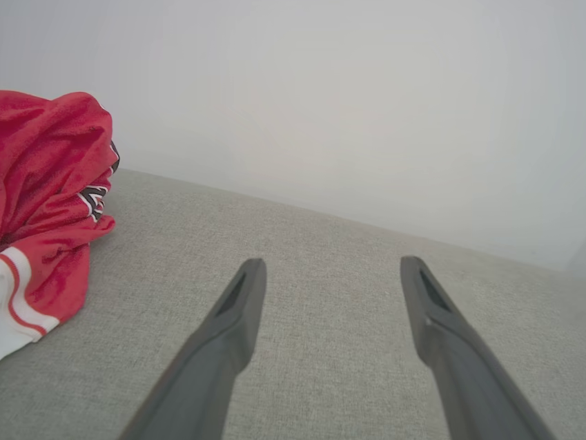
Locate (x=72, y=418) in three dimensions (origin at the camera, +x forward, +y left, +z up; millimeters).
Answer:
(196, 119, -107)

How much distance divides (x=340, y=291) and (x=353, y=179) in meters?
0.345

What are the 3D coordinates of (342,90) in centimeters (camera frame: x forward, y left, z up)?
(52.2, -7.7, 20.5)

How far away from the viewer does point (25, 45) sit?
50.4cm

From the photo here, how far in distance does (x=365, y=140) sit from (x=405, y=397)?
430 millimetres

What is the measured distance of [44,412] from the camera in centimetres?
19.6

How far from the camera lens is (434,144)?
22.32 inches

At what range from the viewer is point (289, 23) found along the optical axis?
1.554ft

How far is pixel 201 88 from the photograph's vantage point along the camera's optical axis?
52.9cm

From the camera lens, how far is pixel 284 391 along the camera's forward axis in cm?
22.0

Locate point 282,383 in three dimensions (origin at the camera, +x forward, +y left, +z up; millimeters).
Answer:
(225, 6, -106)

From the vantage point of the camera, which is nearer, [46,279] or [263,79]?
[46,279]

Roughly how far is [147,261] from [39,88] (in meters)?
0.416

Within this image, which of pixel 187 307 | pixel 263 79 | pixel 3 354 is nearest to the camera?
pixel 3 354

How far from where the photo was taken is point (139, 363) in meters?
0.225

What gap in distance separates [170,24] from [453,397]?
1.829ft

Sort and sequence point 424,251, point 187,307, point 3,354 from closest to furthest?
point 3,354, point 187,307, point 424,251

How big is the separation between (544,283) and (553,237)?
16.94 inches

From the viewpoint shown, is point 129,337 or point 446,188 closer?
point 129,337

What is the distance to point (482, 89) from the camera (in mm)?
514

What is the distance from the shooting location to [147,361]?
22.7 cm

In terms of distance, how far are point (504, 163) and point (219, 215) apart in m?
0.524

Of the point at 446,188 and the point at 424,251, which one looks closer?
the point at 424,251
